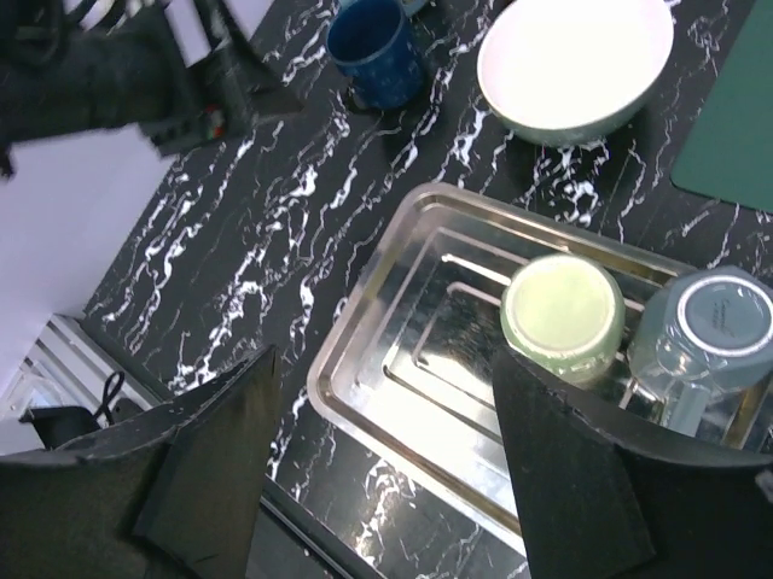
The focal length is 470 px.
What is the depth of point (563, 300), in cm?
31.9
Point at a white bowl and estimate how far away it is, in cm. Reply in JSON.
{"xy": [574, 62], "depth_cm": 42.5}
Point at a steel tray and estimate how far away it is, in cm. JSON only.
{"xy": [399, 362], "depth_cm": 44.9}
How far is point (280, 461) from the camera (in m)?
0.47
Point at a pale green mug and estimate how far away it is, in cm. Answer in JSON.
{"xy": [563, 317], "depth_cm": 31.6}
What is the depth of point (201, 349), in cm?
54.8
